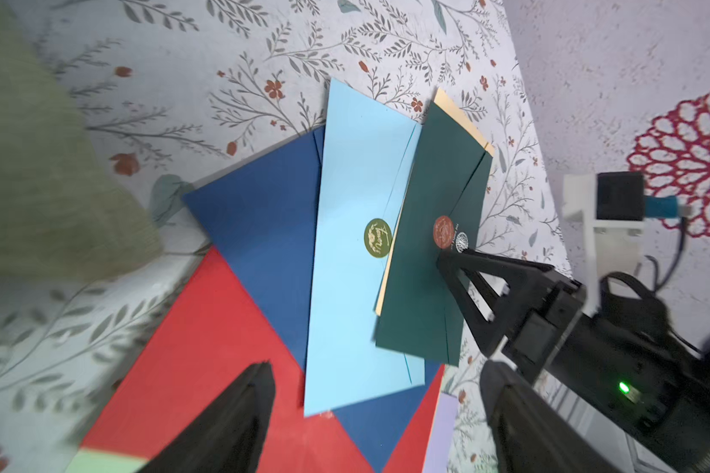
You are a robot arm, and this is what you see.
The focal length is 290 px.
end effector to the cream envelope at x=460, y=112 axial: 0.26 metres
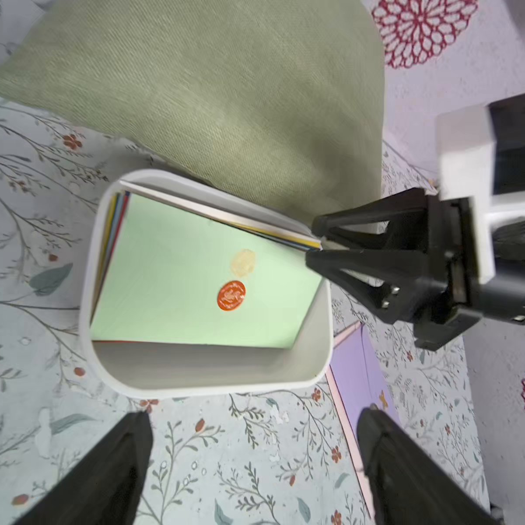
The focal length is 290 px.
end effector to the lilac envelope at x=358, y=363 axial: 0.26 metres
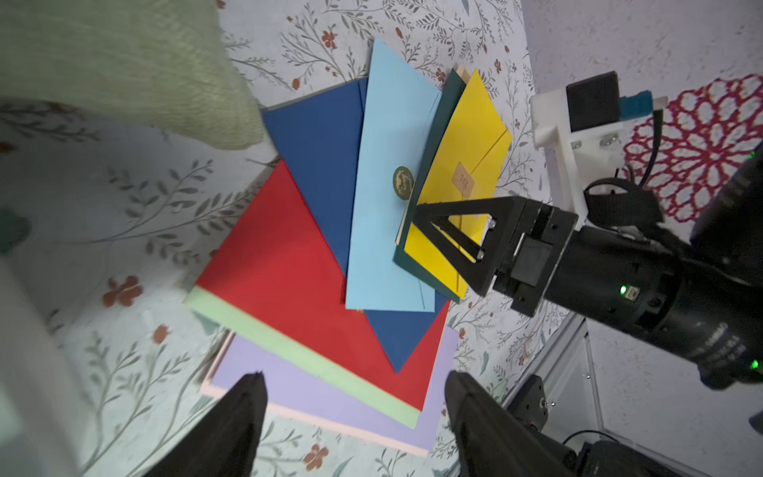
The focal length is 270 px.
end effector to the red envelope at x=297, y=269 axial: 0.09 metres
